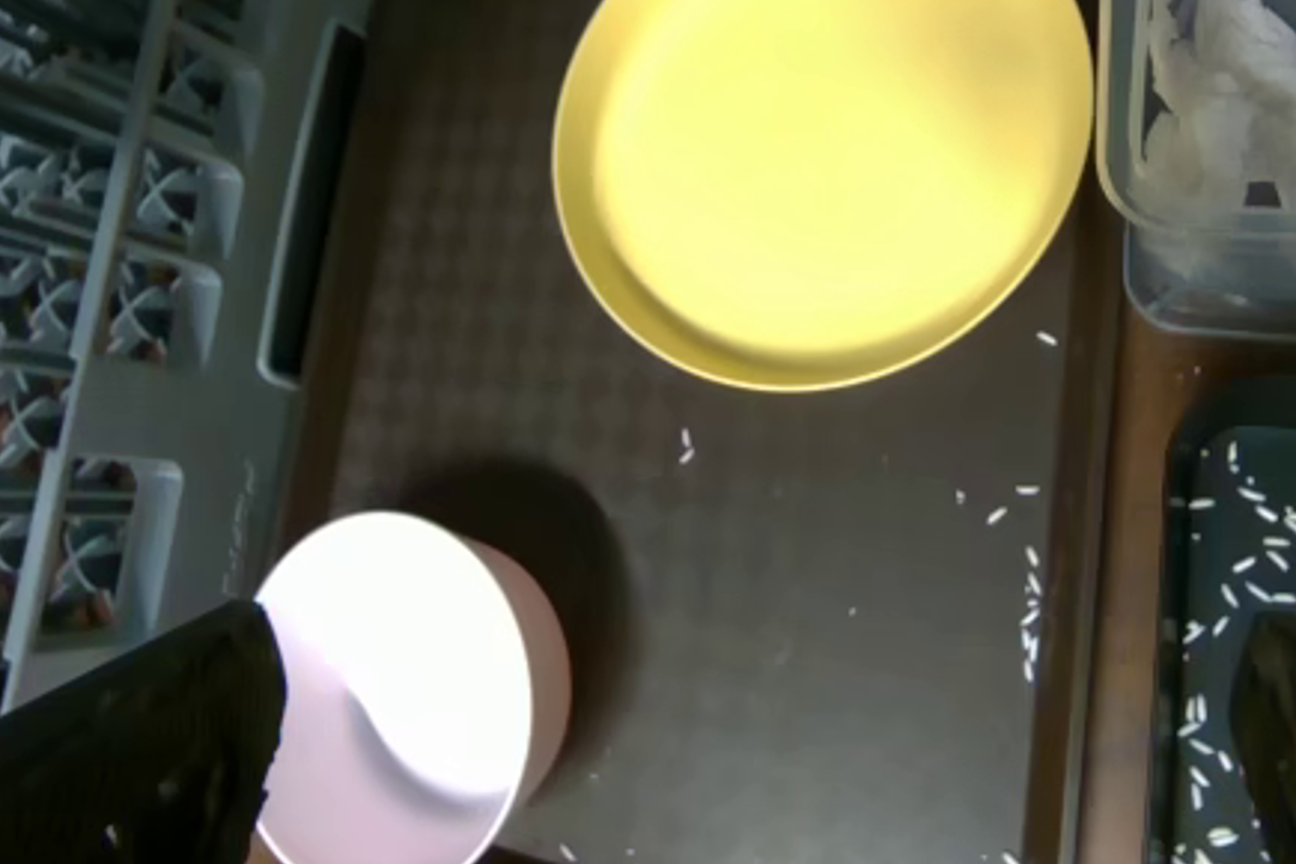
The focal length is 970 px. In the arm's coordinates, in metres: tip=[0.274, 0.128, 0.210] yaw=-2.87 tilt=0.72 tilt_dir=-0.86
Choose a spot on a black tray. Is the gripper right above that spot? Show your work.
Black tray: at (1261, 415)
Where the gripper would land: (998, 594)
Error right in the picture ≈ 0.076 m
Error up in the picture ≈ 0.052 m
Picture right, in the arm's axes = (cos(yaw), sin(yaw)) = (cos(-2.87), sin(-2.87)) = (-0.963, -0.268)
Picture up, in the arm's axes = (-sin(yaw), cos(yaw)) = (0.268, -0.963)
Move = error right × picture right + error up × picture up = 0.076 × (-0.963, -0.268) + 0.052 × (0.268, -0.963) = (-0.059, -0.070) m
New position = tip + move = (0.274, 0.128) + (-0.059, -0.070) = (0.215, 0.058) m
Length of the move = √((-0.059)² + (-0.070)²) = 0.092 m
Lined up (within 0.02 m)? 0.092 ≥ 0.02, so no
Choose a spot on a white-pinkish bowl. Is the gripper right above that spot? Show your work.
White-pinkish bowl: at (412, 621)
Where the gripper would land: (998, 594)
Error right in the picture ≈ -0.207 m
Error up in the picture ≈ -0.014 m
Picture right, in the arm's axes = (cos(yaw), sin(yaw)) = (cos(-2.87), sin(-2.87)) = (-0.963, -0.268)
Picture up, in the arm's axes = (-sin(yaw), cos(yaw)) = (0.268, -0.963)
Move = error right × picture right + error up × picture up = -0.207 × (-0.963, -0.268) + (-0.014) × (0.268, -0.963) = (0.196, 0.069) m
New position = tip + move = (0.274, 0.128) + (0.196, 0.069) = (0.470, 0.197) m
Length of the move = √(0.196² + 0.069²) = 0.208 m
Lined up (within 0.02 m)? 0.208 ≥ 0.02, so no
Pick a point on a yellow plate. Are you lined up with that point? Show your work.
Yellow plate: at (823, 120)
Where the gripper would land: (998, 594)
Error right in the picture ≈ -0.052 m
Error up in the picture ≈ 0.160 m
Picture right, in the arm's axes = (cos(yaw), sin(yaw)) = (cos(-2.87), sin(-2.87)) = (-0.963, -0.268)
Picture up, in the arm's axes = (-sin(yaw), cos(yaw)) = (0.268, -0.963)
Move = error right × picture right + error up × picture up = -0.052 × (-0.963, -0.268) + 0.160 × (0.268, -0.963) = (0.093, -0.140) m
New position = tip + move = (0.274, 0.128) + (0.093, -0.140) = (0.367, -0.012) m
Length of the move = √(0.093² + (-0.140)²) = 0.168 m
Lined up (within 0.02 m)? 0.168 ≥ 0.02, so no
